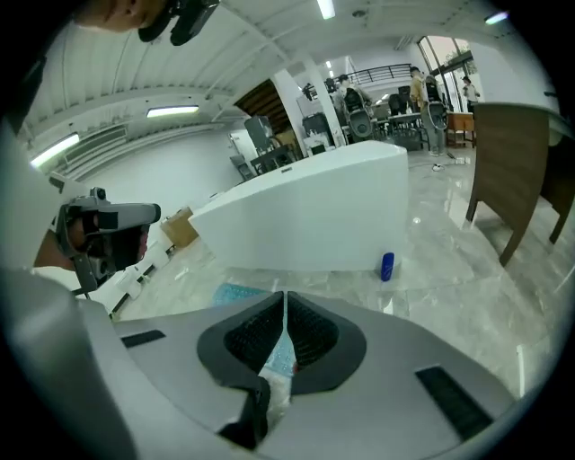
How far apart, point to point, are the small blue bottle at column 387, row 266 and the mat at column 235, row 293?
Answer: Measured point to point, the small blue bottle at column 387, row 266 and the mat at column 235, row 293 are 3.1 ft apart.
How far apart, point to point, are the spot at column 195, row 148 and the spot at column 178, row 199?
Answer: Measured point to point, the spot at column 195, row 148 and the spot at column 178, row 199 are 5.5 ft apart.
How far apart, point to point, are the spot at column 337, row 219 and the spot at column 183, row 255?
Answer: Measured point to point, the spot at column 337, row 219 and the spot at column 183, row 255 are 8.4 ft apart.
